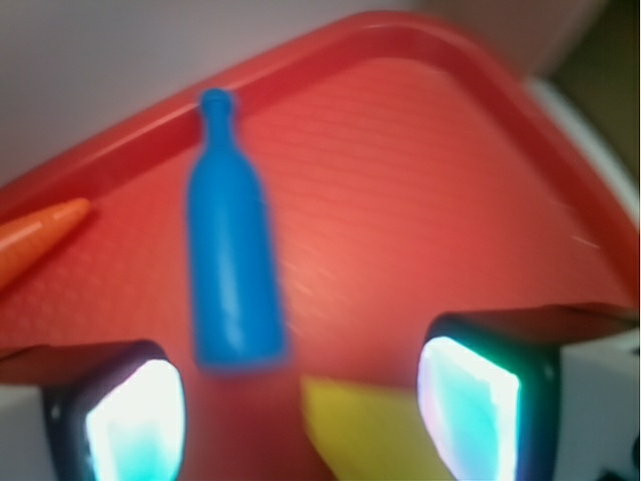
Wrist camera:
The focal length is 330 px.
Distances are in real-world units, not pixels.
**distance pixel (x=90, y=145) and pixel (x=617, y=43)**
9.6 in.

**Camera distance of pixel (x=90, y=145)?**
5.1 in.

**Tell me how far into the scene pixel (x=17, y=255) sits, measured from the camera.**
4.7 in.

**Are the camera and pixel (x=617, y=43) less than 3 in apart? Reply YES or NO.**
NO.

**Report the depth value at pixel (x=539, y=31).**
5.1 in.

